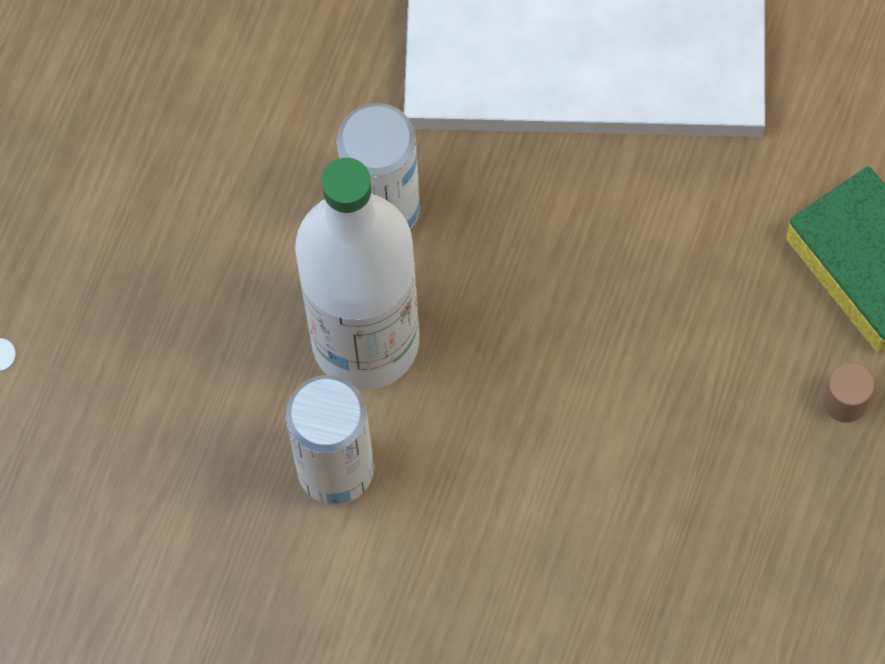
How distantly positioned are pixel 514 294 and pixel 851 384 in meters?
0.247

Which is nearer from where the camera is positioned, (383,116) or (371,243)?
(371,243)

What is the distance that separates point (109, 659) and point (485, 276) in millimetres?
377

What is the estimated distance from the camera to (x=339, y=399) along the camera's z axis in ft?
6.693

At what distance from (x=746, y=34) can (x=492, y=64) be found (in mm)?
184

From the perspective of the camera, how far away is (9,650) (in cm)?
212.6

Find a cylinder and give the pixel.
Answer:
(848, 392)

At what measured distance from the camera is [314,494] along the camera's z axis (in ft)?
7.022

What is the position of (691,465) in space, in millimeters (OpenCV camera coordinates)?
(173, 92, 2161)

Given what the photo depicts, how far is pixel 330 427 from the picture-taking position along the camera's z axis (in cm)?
203.4

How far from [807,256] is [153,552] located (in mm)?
501

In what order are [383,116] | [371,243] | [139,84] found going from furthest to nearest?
[139,84], [383,116], [371,243]

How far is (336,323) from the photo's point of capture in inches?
80.92

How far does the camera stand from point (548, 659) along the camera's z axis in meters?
2.118

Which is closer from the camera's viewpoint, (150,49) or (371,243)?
(371,243)

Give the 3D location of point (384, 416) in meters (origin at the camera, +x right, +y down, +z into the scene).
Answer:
(-0.040, 0.059, 2.176)

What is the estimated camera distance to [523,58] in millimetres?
2239

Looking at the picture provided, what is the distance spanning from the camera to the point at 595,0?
225.3 centimetres

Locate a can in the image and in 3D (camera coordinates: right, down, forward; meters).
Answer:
[384, 154], at (-0.039, -0.119, 2.096)
